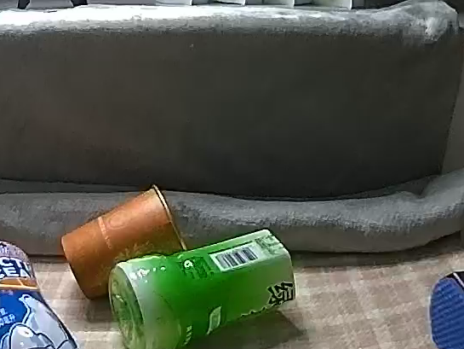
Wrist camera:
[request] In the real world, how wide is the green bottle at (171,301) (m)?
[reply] about 0.054 m
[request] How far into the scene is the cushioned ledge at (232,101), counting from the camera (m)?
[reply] about 0.445 m
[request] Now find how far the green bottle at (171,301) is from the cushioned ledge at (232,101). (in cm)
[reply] about 19.6 cm
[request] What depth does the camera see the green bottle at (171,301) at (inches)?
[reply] about 11.8 in
